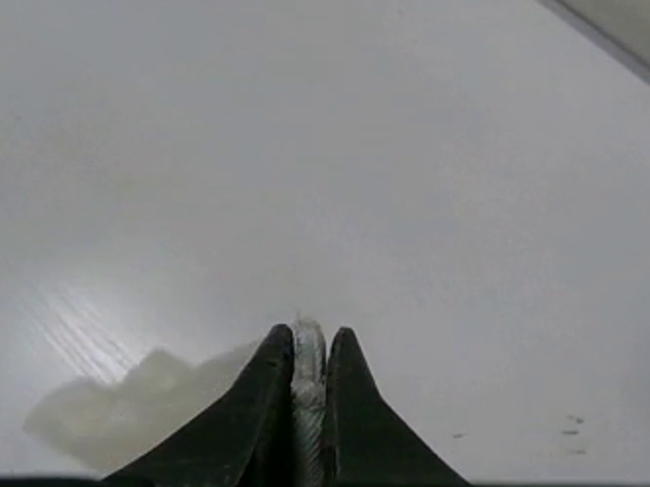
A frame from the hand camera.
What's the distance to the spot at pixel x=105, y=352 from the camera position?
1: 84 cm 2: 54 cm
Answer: 2
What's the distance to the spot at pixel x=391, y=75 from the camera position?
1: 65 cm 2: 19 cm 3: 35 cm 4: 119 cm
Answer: 1
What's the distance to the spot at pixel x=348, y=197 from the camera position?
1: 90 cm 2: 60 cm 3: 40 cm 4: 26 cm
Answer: 2
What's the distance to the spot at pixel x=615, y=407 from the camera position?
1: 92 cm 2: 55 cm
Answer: 2
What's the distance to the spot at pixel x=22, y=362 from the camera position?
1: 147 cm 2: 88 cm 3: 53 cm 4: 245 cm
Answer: 3
